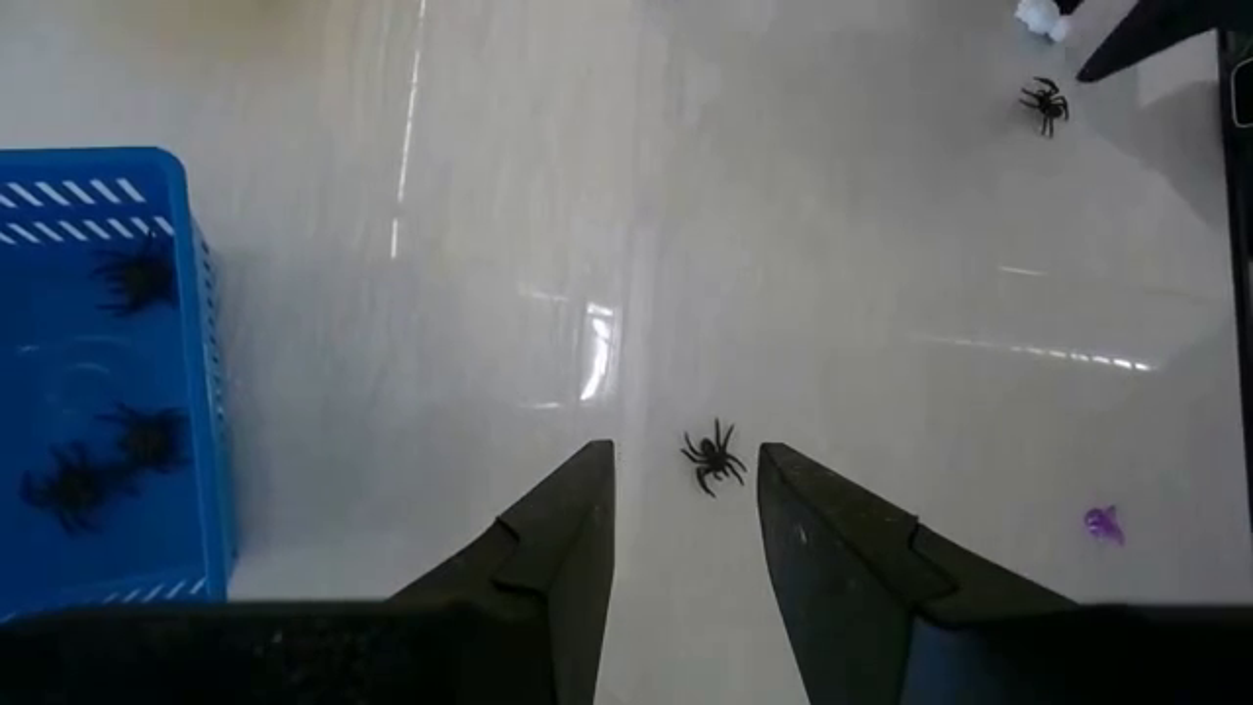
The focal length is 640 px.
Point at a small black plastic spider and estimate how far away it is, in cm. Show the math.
Position in the image: (149, 437)
Opposite edges: (138, 468), (144, 413)
Apparent size = sqrt((144 - 138)^2 + (468 - 413)^2) = 55 px
True size ≈ 2.0 cm
Distance from the camera = focal length * true size / apparent size = 640 * 2.0 / 55 = 23.3 cm
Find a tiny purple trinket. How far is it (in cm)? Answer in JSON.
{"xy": [1103, 517], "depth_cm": 34.8}
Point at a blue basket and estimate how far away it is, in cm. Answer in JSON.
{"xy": [89, 361], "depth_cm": 22.9}
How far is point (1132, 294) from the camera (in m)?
0.370
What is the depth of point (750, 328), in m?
0.304
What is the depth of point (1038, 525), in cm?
33.7
